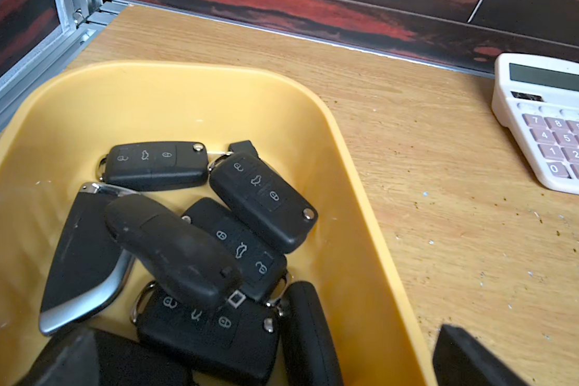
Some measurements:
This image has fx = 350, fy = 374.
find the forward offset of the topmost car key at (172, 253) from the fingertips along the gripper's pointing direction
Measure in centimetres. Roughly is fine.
6

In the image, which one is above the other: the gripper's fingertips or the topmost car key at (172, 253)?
the topmost car key at (172, 253)

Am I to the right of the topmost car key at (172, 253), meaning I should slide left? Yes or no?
yes

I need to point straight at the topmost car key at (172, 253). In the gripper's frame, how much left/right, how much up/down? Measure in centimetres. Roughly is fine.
left: 4; down: 3

